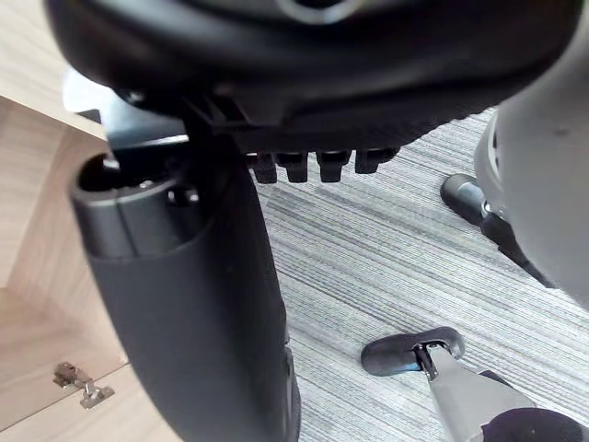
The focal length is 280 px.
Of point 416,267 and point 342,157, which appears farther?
point 416,267

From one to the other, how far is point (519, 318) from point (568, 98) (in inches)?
22.33

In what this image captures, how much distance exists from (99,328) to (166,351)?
688mm

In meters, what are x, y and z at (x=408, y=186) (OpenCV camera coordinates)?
(0.221, -0.079, 0.572)

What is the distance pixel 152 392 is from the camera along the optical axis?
64 mm

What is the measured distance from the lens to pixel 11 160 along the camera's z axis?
54.9 cm

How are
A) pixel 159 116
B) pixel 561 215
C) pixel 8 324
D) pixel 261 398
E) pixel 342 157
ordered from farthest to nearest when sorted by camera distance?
pixel 8 324 → pixel 561 215 → pixel 342 157 → pixel 261 398 → pixel 159 116

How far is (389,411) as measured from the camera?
55.6cm

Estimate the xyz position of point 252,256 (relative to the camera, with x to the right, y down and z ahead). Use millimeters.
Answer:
(-11, 7, 64)

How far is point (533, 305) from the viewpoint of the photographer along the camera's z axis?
523mm

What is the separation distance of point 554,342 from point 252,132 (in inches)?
27.79

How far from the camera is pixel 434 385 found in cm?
42.1

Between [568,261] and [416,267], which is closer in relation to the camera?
[568,261]

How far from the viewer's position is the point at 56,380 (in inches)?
18.29

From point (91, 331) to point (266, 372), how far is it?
0.701 metres

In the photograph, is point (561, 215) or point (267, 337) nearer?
point (267, 337)

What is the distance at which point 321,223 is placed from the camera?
1.958 feet

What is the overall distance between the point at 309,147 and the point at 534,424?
1.136 feet

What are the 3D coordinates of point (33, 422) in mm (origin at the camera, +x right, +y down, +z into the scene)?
(-388, 287, 383)

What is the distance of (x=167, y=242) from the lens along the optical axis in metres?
0.049

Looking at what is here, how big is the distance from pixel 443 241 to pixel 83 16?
0.609 metres

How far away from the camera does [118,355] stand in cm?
57.6

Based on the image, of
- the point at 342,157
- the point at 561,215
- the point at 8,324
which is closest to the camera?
the point at 342,157
